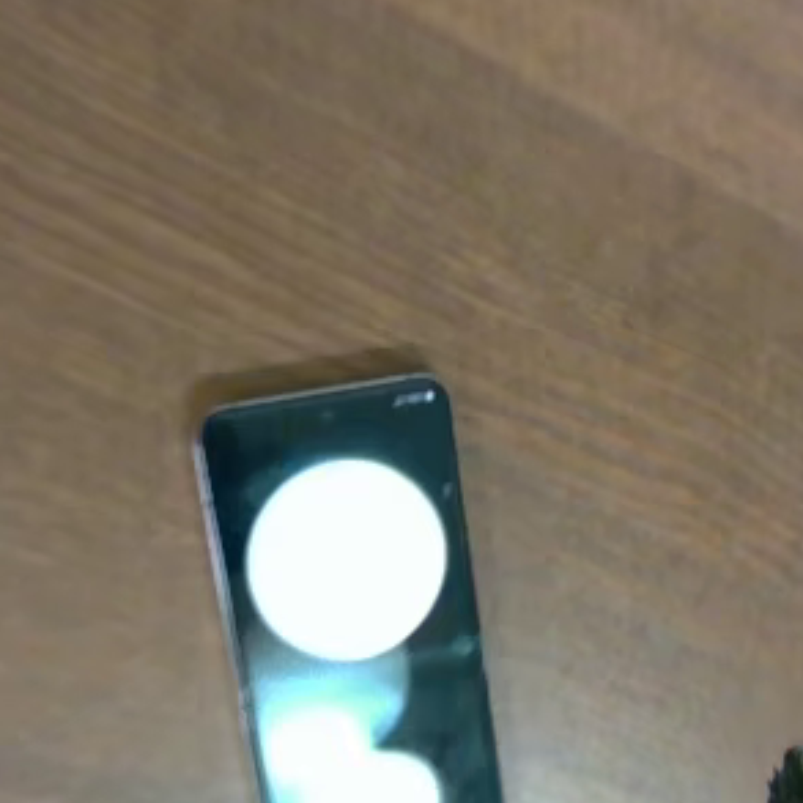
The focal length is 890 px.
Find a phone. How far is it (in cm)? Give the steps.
Location: (330, 475)
Opposite edges: (239, 687), (479, 647)
Size in pixels = sqrt((479 - 239)^2 + (687 - 647)^2) = 243 px
Physical size: about 7.0 cm
Distance = focal length * physical size / size in pixels = 890 * 7.0 / 243 = 25.6 cm
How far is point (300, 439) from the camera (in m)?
0.24
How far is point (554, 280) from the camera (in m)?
0.26
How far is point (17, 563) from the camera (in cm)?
23.4
